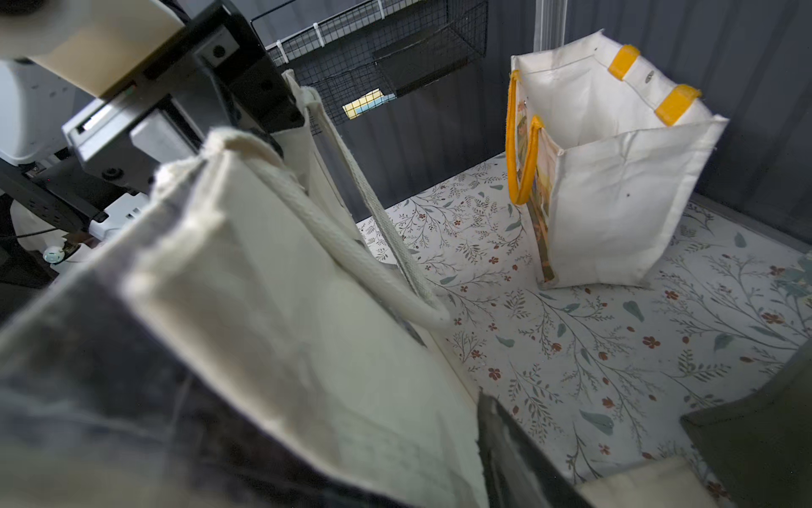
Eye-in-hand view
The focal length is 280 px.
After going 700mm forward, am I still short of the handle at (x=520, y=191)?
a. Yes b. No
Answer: b.
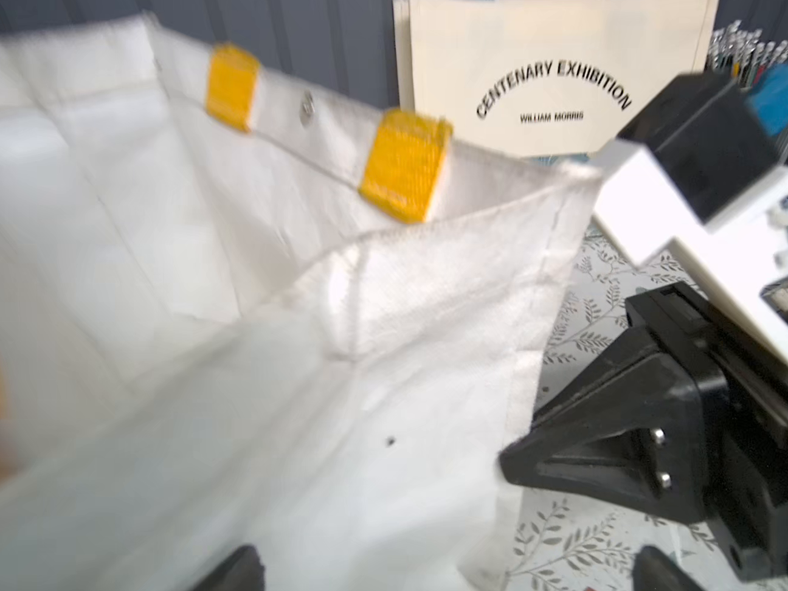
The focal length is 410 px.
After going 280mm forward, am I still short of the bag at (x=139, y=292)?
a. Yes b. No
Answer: b.
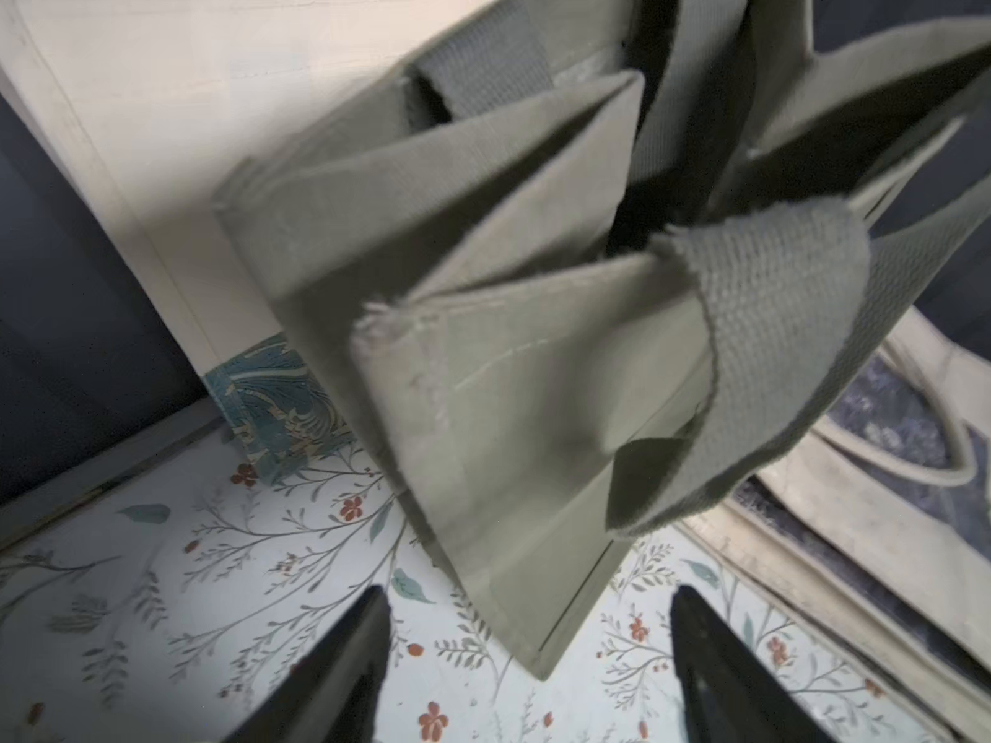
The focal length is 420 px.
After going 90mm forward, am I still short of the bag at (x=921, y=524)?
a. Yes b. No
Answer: a.
